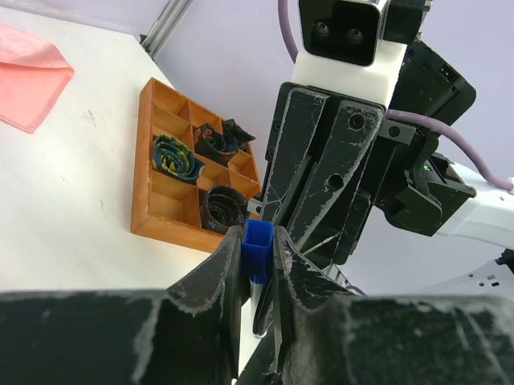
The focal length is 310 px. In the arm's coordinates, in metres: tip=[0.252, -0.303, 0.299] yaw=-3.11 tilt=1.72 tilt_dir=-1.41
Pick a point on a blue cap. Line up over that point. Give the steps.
Blue cap: at (258, 244)
Where the gripper would land: below the picture
Offset right in the picture ≈ -0.007 m
Offset up in the picture ≈ -0.018 m (measured parallel to the ground, though from here the point appears above the landing spot)
Picture right, in the arm's axes = (cos(yaw), sin(yaw)) = (cos(-3.11), sin(-3.11)) = (-1.000, -0.032)
Picture up, in the arm's axes = (-sin(yaw), cos(yaw)) = (0.032, -1.000)
Move = offset right · picture right + offset up · picture up = -0.007 · (-1.000, -0.032) + (-0.018) · (0.032, -1.000) = (0.006, 0.018) m
New position = tip + move = (0.252, -0.303) + (0.006, 0.018) = (0.258, -0.285) m
Length of the move = √(0.006² + 0.018²) = 0.019 m
Lined up before moving (within 0.02 m)? 0.019 < 0.02, so yes
